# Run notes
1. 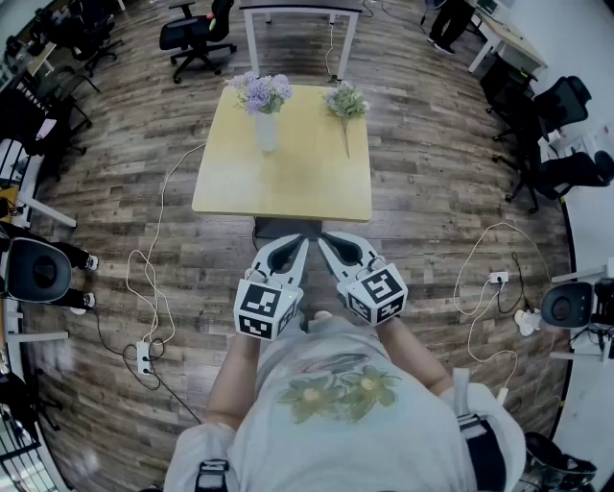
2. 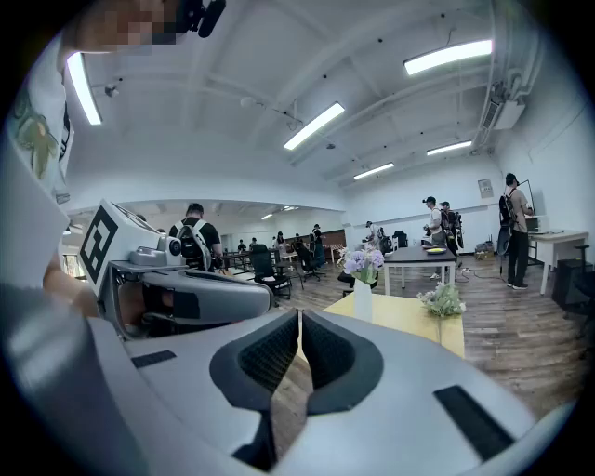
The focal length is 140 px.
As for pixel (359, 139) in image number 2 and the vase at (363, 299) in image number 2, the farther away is pixel (359, 139) in image number 2.
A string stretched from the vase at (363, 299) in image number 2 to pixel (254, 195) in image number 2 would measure 3.42 m.
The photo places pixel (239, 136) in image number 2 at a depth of 2.82 m.
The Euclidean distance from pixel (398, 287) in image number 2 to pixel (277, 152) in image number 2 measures 4.56 m.
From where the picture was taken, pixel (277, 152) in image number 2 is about 3.64 m away.
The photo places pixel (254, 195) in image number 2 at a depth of 3.32 m.
